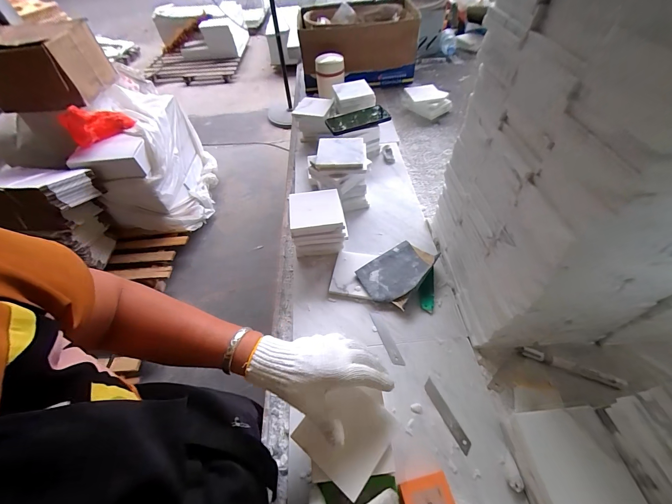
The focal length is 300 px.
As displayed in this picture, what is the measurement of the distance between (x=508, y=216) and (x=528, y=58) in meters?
0.181

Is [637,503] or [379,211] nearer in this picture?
[637,503]

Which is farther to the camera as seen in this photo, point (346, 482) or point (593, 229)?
point (346, 482)

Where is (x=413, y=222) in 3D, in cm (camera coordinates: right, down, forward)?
(18.1, -6.8, 69.0)

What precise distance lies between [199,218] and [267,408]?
5.243ft

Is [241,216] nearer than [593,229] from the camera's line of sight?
No

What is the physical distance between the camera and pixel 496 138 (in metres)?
0.416

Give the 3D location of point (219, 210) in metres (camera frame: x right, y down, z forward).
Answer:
(-0.822, -0.294, 2.085)

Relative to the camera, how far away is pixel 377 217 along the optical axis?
2.307 feet

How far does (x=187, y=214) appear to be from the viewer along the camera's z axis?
5.808ft

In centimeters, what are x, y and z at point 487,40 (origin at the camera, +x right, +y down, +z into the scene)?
(20.5, -28.6, 40.2)

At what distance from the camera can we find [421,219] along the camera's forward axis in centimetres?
69.8

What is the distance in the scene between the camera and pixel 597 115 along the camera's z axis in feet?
0.816

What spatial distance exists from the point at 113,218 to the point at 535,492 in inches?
78.73

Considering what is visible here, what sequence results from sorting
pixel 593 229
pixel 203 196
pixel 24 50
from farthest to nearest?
1. pixel 203 196
2. pixel 24 50
3. pixel 593 229

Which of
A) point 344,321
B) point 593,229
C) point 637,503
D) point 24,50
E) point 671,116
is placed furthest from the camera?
point 24,50

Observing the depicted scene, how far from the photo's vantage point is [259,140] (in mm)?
2427

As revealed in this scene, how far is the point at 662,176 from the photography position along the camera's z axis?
22.0 centimetres

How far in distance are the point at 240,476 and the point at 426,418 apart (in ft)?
0.890

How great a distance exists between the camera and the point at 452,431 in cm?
42.7

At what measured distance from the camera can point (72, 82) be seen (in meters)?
1.401

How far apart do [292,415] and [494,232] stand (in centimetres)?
40.9

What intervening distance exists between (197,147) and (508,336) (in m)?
2.094
